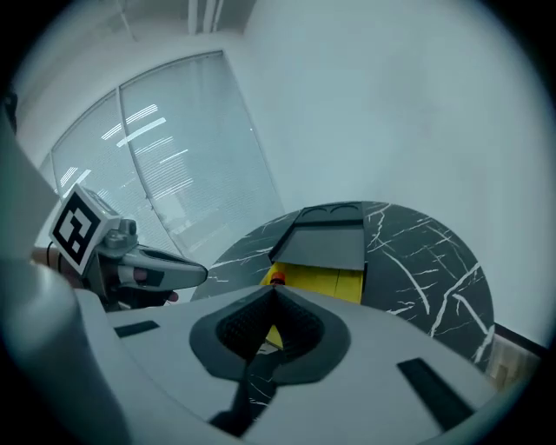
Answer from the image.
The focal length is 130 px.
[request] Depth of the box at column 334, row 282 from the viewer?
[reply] 24.2 centimeters.
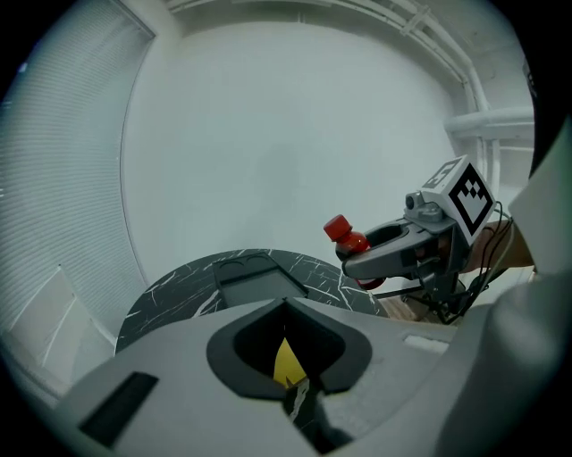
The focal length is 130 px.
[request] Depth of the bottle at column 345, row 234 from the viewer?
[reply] 15.0 centimeters.
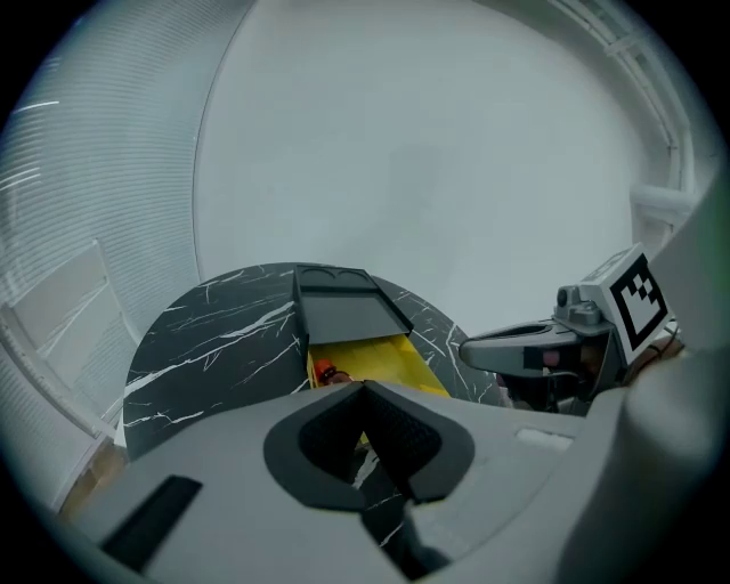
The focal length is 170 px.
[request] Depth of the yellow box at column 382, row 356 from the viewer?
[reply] 33.3 centimeters.
